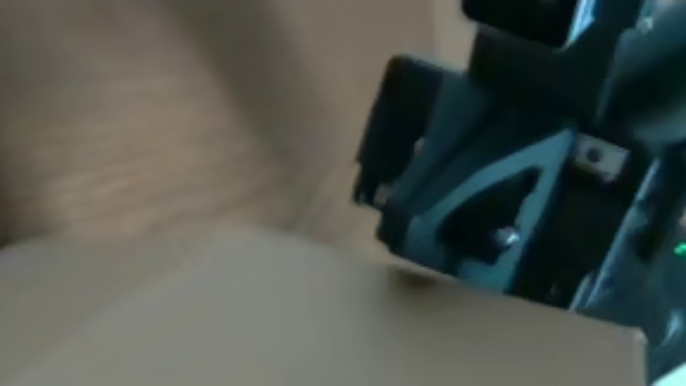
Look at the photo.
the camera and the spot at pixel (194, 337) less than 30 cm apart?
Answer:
yes
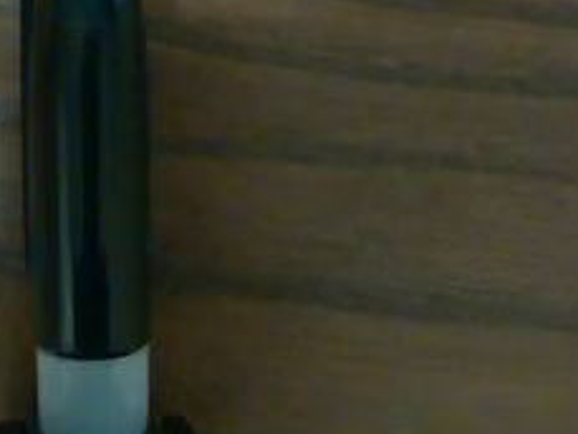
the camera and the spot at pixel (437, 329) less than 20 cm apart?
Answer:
yes
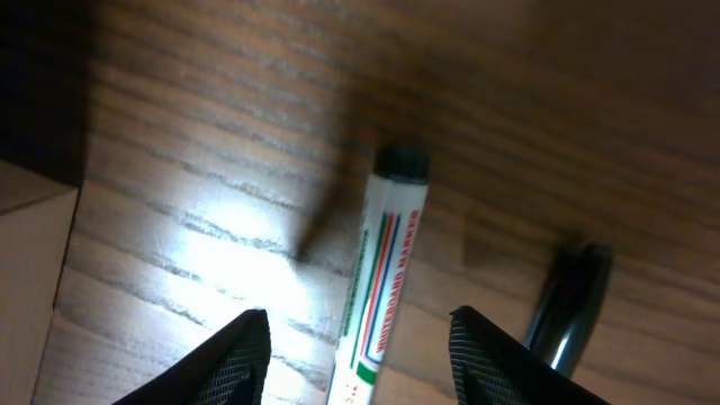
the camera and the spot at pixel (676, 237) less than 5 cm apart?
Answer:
no
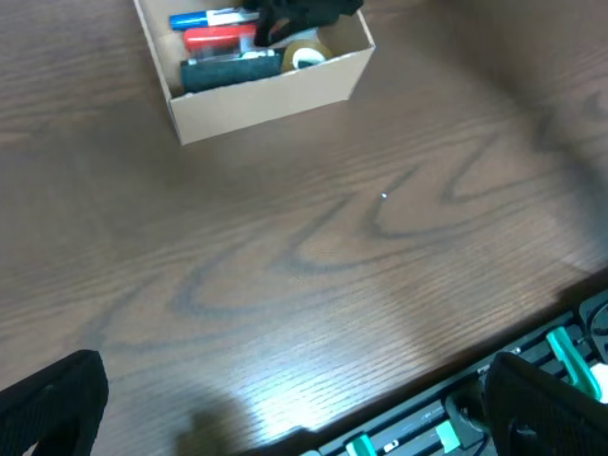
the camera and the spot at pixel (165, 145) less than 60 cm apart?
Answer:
yes
